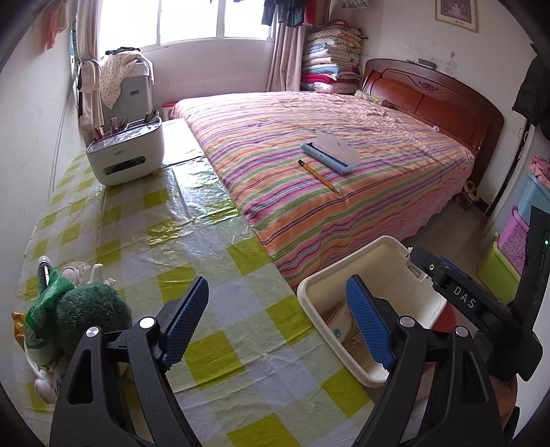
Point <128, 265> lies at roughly 264 millimetres from the camera.
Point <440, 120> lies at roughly 1346 millimetres from the camera.
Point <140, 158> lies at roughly 394 millimetres from the camera.
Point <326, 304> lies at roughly 311 millimetres from the camera.
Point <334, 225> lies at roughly 425 millimetres from the camera.
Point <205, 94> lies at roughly 2197 millimetres from the camera.
